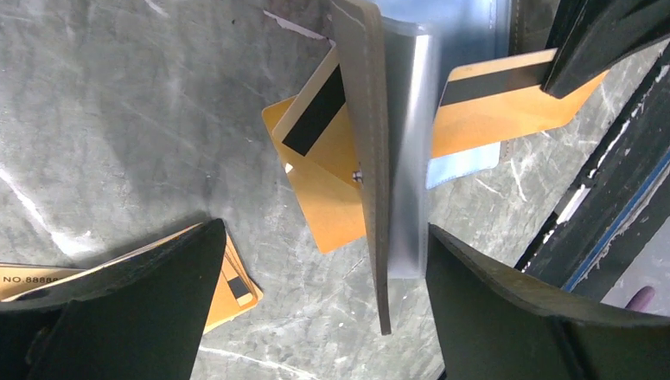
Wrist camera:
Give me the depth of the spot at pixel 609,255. ~29.4 cm
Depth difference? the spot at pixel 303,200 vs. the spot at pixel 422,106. ~7.2 cm
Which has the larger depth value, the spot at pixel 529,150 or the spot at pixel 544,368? the spot at pixel 529,150
